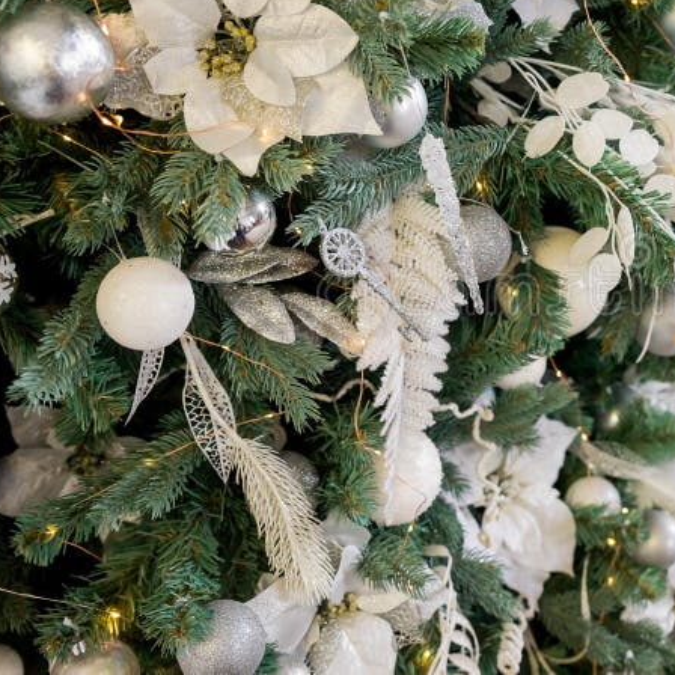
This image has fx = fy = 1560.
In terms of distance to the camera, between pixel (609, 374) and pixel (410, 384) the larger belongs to pixel (609, 374).
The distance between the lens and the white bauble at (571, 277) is 1.4 meters.
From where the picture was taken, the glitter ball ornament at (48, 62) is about 1.1 meters away.
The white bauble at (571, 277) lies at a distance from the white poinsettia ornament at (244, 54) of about 0.4 meters.
